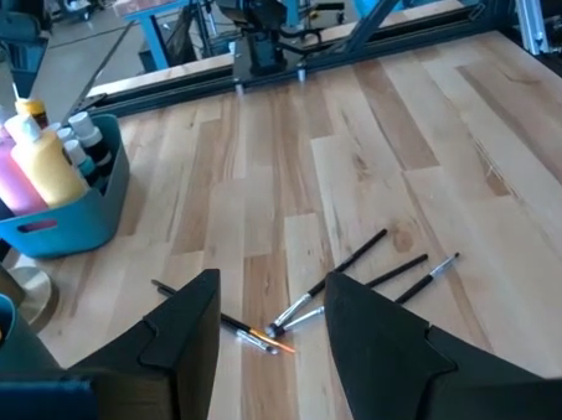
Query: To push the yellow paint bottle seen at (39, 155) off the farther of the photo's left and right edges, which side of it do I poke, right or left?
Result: left
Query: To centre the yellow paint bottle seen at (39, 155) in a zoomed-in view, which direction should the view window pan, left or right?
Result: left
